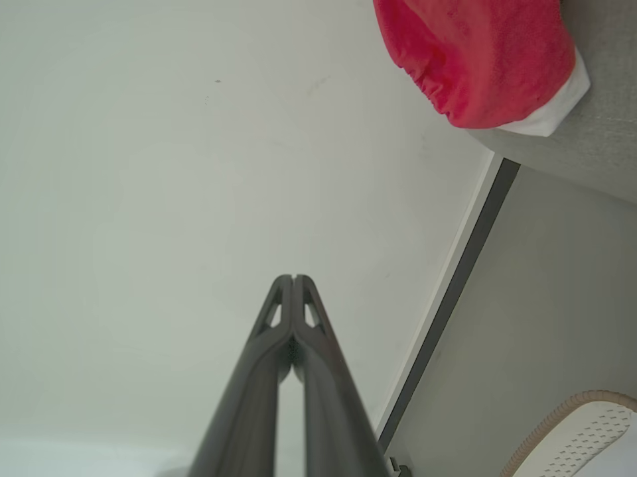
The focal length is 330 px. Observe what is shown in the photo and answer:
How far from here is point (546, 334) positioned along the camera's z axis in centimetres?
56.1

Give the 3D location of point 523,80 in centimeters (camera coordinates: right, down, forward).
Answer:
(11.5, -8.9, 19.1)

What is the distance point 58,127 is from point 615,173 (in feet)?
2.432

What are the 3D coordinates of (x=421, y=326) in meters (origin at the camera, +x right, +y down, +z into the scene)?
(0.255, 0.222, 0.805)

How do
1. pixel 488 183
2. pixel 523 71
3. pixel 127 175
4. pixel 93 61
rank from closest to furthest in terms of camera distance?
pixel 523 71 → pixel 93 61 → pixel 127 175 → pixel 488 183

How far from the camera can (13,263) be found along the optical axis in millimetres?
617

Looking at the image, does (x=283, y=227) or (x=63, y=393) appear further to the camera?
(x=63, y=393)

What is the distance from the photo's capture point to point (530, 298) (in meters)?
0.607

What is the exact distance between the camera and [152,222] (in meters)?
0.626

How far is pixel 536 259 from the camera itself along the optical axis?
61.2 cm

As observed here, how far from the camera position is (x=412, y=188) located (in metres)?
0.665

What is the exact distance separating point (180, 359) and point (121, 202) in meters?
0.405

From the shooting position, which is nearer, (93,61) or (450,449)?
(93,61)

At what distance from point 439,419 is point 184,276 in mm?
714

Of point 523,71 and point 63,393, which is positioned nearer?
point 523,71

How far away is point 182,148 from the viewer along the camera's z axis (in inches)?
22.88

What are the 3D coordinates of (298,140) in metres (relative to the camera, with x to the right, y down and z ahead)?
(-0.037, -0.178, 0.602)

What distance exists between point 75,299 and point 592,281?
97.6 cm

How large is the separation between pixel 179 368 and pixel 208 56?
691 mm

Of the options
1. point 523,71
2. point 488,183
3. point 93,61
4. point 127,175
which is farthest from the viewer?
point 488,183

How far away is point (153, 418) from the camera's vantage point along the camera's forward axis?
825mm

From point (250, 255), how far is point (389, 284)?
32.2cm

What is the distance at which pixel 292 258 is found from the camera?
2.270 ft
